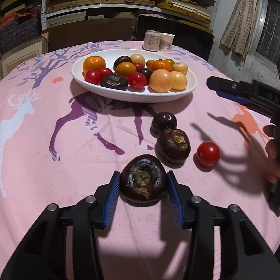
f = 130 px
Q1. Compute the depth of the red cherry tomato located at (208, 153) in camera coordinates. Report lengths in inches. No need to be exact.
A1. Approx. 5 inches.

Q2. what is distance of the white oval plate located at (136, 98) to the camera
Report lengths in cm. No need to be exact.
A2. Approx. 17 centimeters.

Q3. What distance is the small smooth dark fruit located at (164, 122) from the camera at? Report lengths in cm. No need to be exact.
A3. Approx. 15 centimeters.

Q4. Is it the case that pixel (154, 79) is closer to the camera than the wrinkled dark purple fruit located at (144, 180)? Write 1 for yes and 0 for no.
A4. 0

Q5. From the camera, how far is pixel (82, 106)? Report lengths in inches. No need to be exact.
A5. Approx. 7 inches.

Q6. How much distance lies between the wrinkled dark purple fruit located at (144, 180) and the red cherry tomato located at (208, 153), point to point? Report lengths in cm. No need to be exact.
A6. Approx. 8 centimeters.

